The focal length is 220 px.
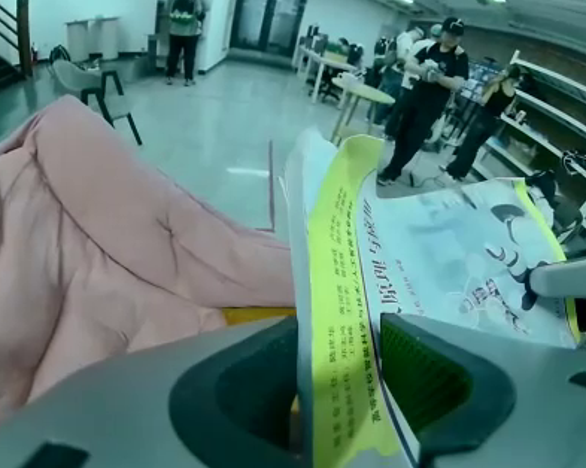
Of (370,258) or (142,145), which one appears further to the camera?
(142,145)

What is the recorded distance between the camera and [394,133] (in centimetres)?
279.5

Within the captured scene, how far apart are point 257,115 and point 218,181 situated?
144.2cm

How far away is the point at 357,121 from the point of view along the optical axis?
123.87 inches

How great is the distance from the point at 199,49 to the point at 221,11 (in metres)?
1.24

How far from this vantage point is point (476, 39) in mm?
2520

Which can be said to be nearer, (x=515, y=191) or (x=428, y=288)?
(x=428, y=288)

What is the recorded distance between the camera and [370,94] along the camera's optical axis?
1.59m

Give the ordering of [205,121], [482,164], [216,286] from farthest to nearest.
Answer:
[482,164] > [205,121] > [216,286]

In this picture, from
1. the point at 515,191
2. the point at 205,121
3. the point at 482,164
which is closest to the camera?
the point at 515,191

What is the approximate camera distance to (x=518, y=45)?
1.78 meters

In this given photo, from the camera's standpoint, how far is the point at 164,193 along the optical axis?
419 millimetres

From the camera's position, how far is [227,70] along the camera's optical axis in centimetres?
411.4

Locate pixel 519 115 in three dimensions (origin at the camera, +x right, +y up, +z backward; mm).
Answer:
(2990, 1550, -1796)

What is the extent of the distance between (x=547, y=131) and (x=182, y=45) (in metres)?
5.70

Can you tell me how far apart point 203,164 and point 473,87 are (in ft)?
13.75

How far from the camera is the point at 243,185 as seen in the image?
1629 millimetres

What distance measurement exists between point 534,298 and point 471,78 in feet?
14.83

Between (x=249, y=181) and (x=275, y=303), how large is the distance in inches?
51.51

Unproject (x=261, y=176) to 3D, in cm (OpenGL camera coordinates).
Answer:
(-25.1, 43.9, -173.2)

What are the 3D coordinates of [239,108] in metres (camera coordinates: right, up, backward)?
(-0.749, 1.590, -2.668)

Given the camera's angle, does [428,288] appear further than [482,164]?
No

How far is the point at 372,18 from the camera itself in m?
4.04
